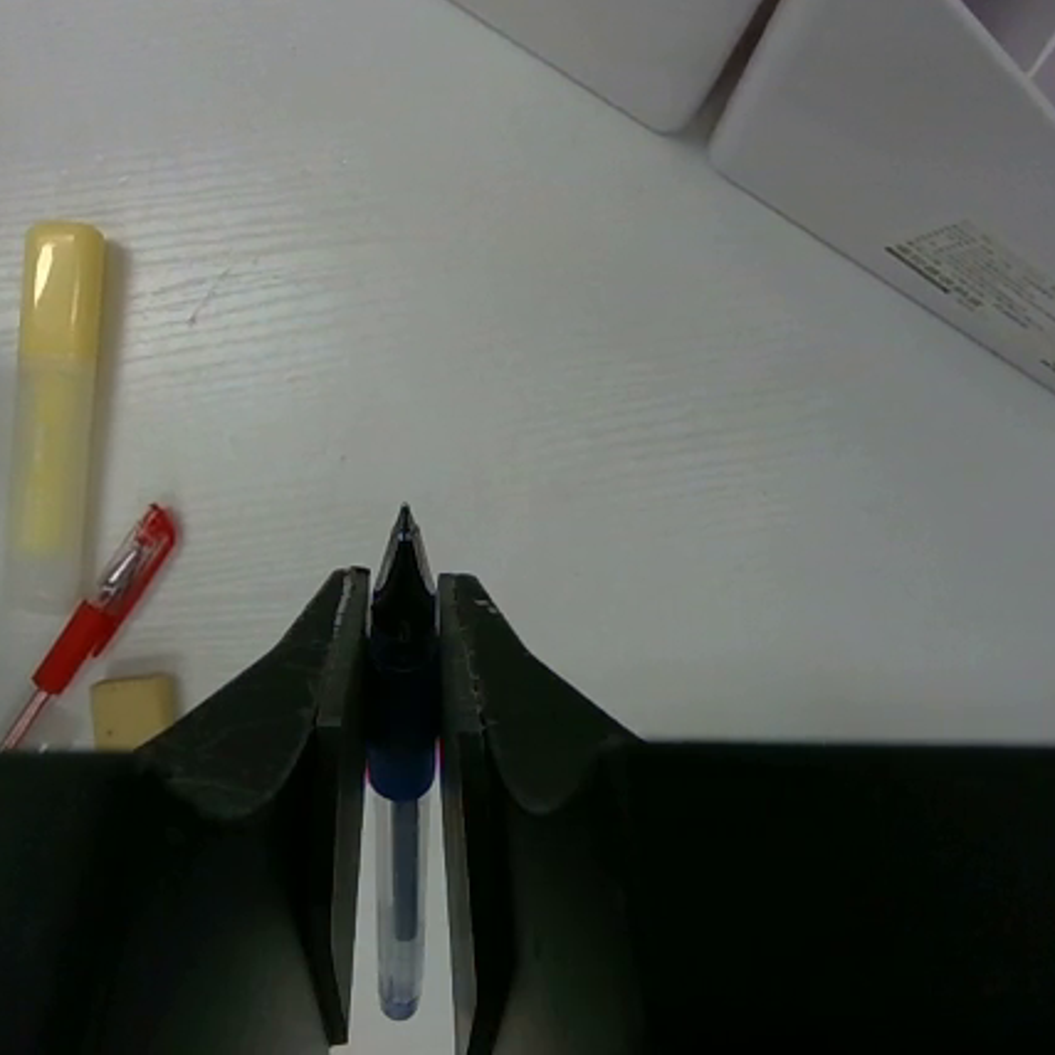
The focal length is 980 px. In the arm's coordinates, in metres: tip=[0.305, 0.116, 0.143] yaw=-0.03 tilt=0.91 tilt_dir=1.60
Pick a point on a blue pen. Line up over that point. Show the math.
Blue pen: pixel (401, 646)
Where the gripper would land: (402, 594)
Gap right in the image ≈ 0.002 m
Gap up in the image ≈ -0.005 m
Image right, in the arm's axes = (cos(yaw), sin(yaw)) = (cos(-0.03), sin(-0.03)) = (1.000, -0.030)
Image up, in the arm's axes = (-sin(yaw), cos(yaw)) = (0.030, 1.000)
Move = gap right · image right + gap up · image up = 0.002 · (1.000, -0.030) + (-0.005) · (0.030, 1.000) = (0.002, -0.005) m
Target = tip + move = (0.305, 0.116) + (0.002, -0.005) = (0.307, 0.111) m
Length of the move = √(0.002² + (-0.005)²) = 0.005 m
Lined up before the move (within 0.02 m)? 0.005 < 0.02, so yes
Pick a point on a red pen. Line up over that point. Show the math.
Red pen: pixel (139, 562)
Where the gripper would land: (402, 594)
Gap right in the image ≈ -0.093 m
Gap up in the image ≈ -0.002 m
Image right, in the arm's axes = (cos(yaw), sin(yaw)) = (cos(-0.03), sin(-0.03)) = (1.000, -0.030)
Image up, in the arm's axes = (-sin(yaw), cos(yaw)) = (0.030, 1.000)
Move = gap right · image right + gap up · image up = -0.093 · (1.000, -0.030) + (-0.002) · (0.030, 1.000) = (-0.093, 0.001) m
Target = tip + move = (0.305, 0.116) + (-0.093, 0.001) = (0.212, 0.117) m
Length of the move = √((-0.093)² + 0.001²) = 0.093 m
Lined up before the move (within 0.02 m)? 0.093 ≥ 0.02, so no
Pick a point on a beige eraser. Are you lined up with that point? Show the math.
Beige eraser: pixel (132, 710)
Where the gripper would land: (402, 594)
Gap right in the image ≈ -0.093 m
Gap up in the image ≈ -0.045 m
Image right, in the arm's axes = (cos(yaw), sin(yaw)) = (cos(-0.03), sin(-0.03)) = (1.000, -0.030)
Image up, in the arm's axes = (-sin(yaw), cos(yaw)) = (0.030, 1.000)
Move = gap right · image right + gap up · image up = -0.093 · (1.000, -0.030) + (-0.045) · (0.030, 1.000) = (-0.094, -0.042) m
Target = tip + move = (0.305, 0.116) + (-0.094, -0.042) = (0.211, 0.074) m
Length of the move = √((-0.094)² + (-0.042)²) = 0.103 m
Lined up (within 0.02 m)? 0.103 ≥ 0.02, so no
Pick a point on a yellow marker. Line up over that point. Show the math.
Yellow marker: pixel (60, 287)
Where the gripper would land: (402, 594)
Gap right in the image ≈ -0.113 m
Gap up in the image ≈ 0.081 m
Image right, in the arm's axes = (cos(yaw), sin(yaw)) = (cos(-0.03), sin(-0.03)) = (1.000, -0.030)
Image up, in the arm's axes = (-sin(yaw), cos(yaw)) = (0.030, 1.000)
Move = gap right · image right + gap up · image up = -0.113 · (1.000, -0.030) + 0.081 · (0.030, 1.000) = (-0.111, 0.084) m
Target = tip + move = (0.305, 0.116) + (-0.111, 0.084) = (0.194, 0.200) m
Length of the move = √((-0.111)² + 0.084²) = 0.139 m
Lined up before the move (within 0.02 m)? 0.139 ≥ 0.02, so no
